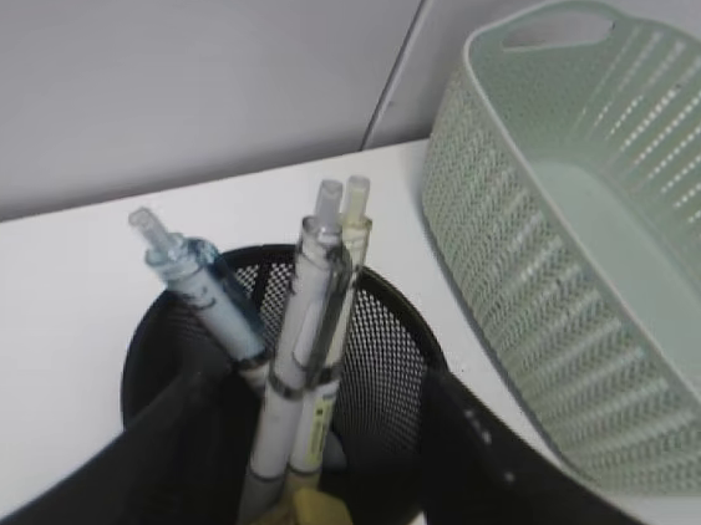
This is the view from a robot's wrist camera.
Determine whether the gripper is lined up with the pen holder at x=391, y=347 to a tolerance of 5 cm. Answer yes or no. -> Yes
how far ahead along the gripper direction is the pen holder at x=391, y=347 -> 6 cm
